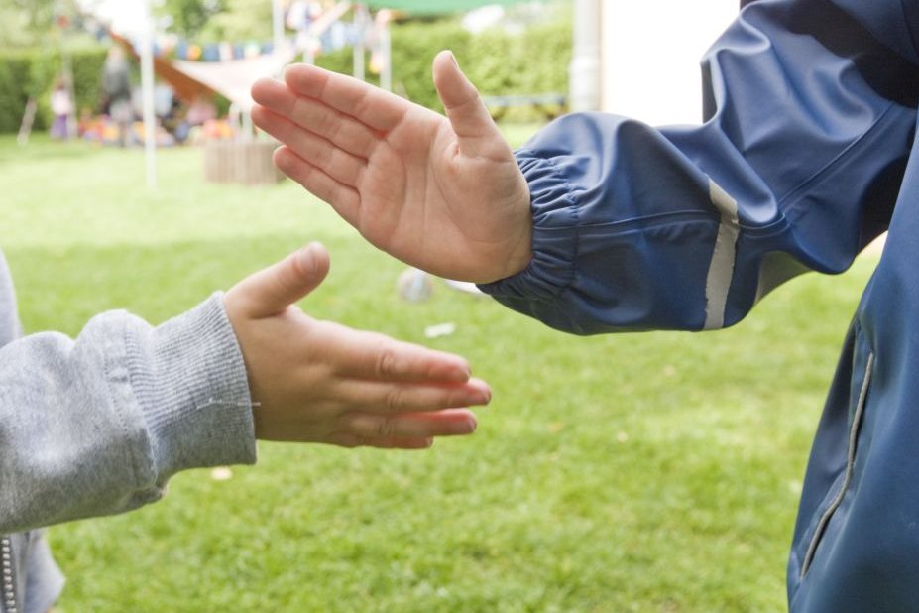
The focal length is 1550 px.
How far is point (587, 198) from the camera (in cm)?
75.5
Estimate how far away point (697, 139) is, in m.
0.772
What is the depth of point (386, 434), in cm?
73.4
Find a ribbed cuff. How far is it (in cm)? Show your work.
Pixel: (193, 392)
Edges: (185, 313), (202, 466)
Size in the image = √((202 − 185)² + (466 − 313)²) = 154 px
Physical size ≈ 6.8 cm
Distance = focal length × physical size ÷ size in the image = 1550 × 6.8 ÷ 154 = 68.4 cm
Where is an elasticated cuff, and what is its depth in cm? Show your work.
Pixel: (545, 237)
Edges: (534, 299), (556, 165)
Size in the image = √((556 − 534)² + (299 − 165)²) = 136 px
Physical size ≈ 6.7 cm
Distance = focal length × physical size ÷ size in the image = 1550 × 6.7 ÷ 136 = 76.4 cm
